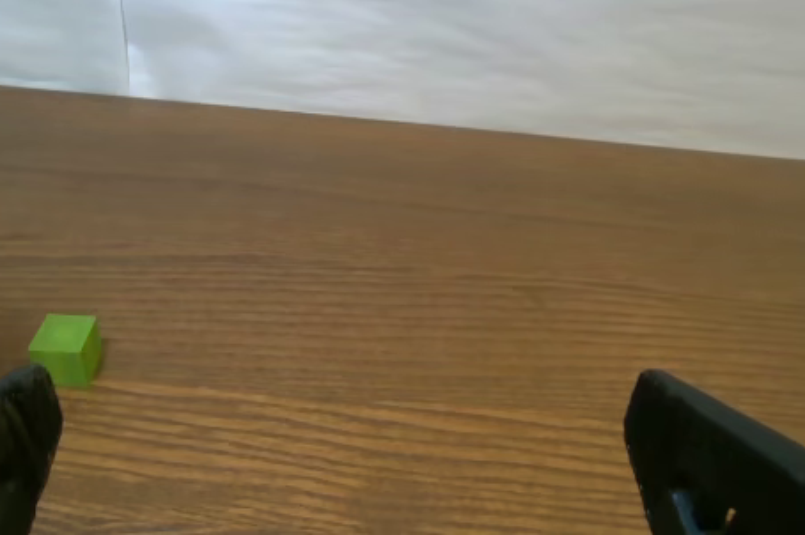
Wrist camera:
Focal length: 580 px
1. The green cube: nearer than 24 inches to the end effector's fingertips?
yes
